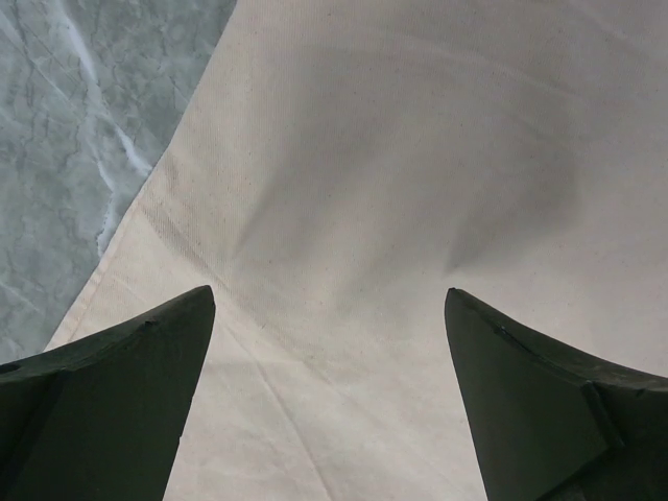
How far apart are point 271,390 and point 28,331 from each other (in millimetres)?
121

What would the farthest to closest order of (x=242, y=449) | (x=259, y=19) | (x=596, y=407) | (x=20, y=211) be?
(x=242, y=449)
(x=20, y=211)
(x=259, y=19)
(x=596, y=407)

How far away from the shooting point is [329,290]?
17.5 centimetres

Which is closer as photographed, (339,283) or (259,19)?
(259,19)

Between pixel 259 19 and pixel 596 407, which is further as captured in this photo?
pixel 259 19

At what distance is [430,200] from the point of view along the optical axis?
0.511 feet

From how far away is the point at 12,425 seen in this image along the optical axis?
0.06 metres

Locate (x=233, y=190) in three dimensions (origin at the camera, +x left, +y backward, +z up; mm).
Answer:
(42, -159, 22)

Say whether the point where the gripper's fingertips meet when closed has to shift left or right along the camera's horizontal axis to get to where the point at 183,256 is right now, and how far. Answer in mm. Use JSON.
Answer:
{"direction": "left", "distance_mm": 62}

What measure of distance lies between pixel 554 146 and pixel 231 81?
4.58 inches

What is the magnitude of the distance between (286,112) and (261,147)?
0.053 feet

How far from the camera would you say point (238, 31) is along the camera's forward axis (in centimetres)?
13.6

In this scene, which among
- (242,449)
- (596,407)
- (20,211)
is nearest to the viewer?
(596,407)

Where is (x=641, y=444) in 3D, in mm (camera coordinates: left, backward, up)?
(-39, -53, -26)

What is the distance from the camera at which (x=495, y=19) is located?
12.9 cm

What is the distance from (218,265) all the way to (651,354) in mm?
193

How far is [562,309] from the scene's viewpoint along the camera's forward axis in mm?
172

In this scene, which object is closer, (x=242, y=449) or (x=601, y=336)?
(x=601, y=336)

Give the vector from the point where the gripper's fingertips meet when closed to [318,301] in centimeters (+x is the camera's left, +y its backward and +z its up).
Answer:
(0.5, -2.8, -0.4)

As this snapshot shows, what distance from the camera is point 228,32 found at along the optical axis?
136 millimetres

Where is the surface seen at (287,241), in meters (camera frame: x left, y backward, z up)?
(0.022, -0.167, 0.003)

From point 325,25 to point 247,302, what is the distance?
0.11 m

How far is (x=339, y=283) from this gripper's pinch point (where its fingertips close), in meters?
0.03

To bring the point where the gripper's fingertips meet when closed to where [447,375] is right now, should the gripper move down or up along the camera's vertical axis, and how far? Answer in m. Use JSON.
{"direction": "down", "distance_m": 0.040}

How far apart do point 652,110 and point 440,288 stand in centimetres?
9.6

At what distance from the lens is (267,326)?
185mm

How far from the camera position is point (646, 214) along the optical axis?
15.3 cm
